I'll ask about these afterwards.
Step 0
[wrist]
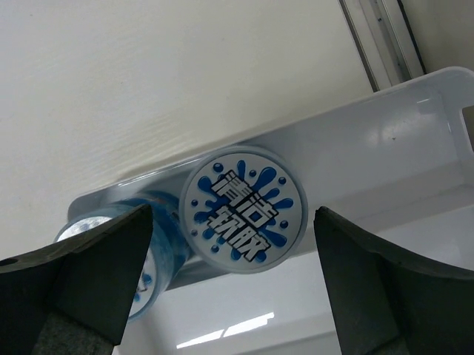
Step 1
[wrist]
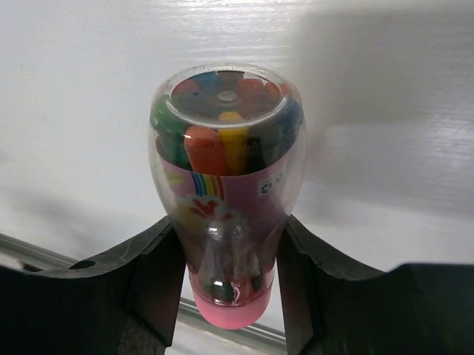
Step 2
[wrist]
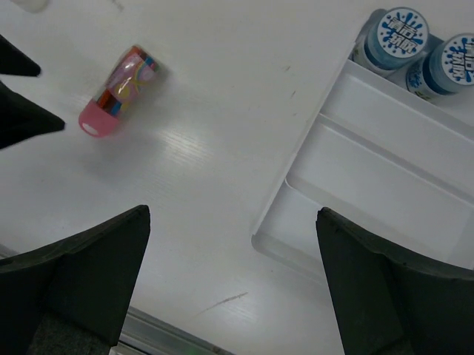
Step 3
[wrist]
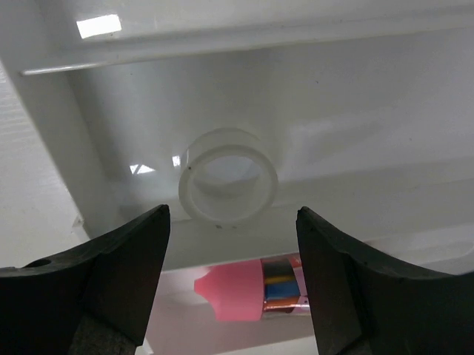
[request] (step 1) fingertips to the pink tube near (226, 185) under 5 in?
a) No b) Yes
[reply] b) Yes
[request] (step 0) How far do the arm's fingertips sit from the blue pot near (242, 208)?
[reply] 0.4 in
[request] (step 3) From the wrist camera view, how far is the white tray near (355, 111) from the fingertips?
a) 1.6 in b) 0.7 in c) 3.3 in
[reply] c) 3.3 in
